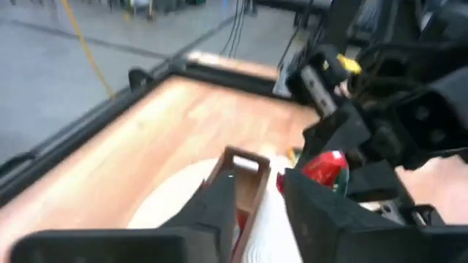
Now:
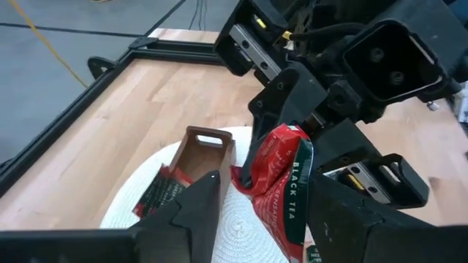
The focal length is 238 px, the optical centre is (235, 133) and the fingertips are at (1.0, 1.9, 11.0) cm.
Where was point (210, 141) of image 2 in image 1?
[246, 164]
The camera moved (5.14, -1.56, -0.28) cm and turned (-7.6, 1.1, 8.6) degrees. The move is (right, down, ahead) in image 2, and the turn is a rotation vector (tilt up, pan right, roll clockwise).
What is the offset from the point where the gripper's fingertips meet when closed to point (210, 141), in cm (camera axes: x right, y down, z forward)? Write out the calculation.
Match in image 1: (246, 164)
Lens distortion: small
With the camera's turn undone = (246, 164) rotated by (7.6, -1.1, -8.6) degrees = (243, 131)
Shift in x = 243 - 210 = 33 px
Pixels from centre = 243 - 235 = 8 px
Depth = (focal length · move right - pixels from centre · move ahead) / shift = (238 · 5.14 - 8 · (-0.28)) / 33 = (1223.32 - (-2.24)) / 33 = 1225.56 / 33 = 37.1 cm
Right of the camera = (x - centre x) · depth / focal length = (210 - 235) · 37.1 / 238 = -3.9 cm
Down from the camera = (y - centre y) · depth / focal length = (141 - 133) · 37.1 / 238 = 1.2 cm
From the fingertips = (right, down, depth) - fingertips = (-3.9, 1.2, 37.1) - (1.0, 1.9, 11.0) = (-4.9, -0.7, 26.1) cm
Would closing now pinch that exact spot? no
